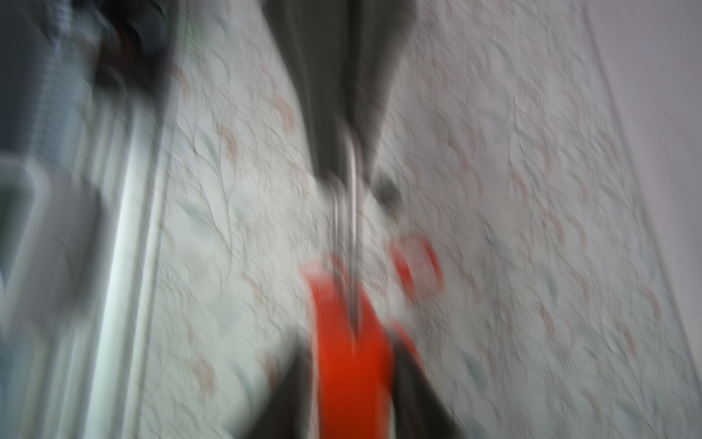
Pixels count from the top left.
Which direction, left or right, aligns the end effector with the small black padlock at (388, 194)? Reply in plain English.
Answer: Right, that's it.
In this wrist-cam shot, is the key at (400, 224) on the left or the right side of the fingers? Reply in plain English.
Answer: Looks like right.
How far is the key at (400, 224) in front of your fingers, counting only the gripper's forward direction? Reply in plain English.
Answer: That'd be 21.2 cm.
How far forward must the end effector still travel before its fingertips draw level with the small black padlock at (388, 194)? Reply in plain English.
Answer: About 22.4 cm.
